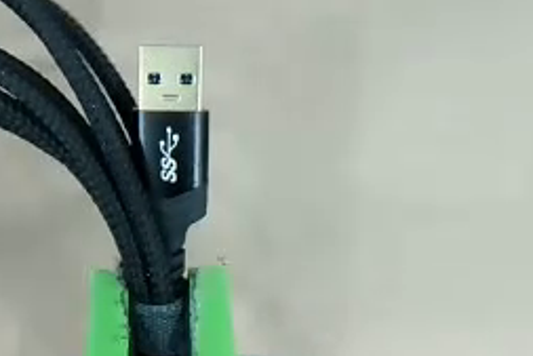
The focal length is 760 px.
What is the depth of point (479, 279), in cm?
20.9
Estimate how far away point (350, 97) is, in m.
0.201
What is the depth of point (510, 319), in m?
0.211
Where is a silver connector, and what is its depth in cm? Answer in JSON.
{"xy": [169, 66], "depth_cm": 14.1}
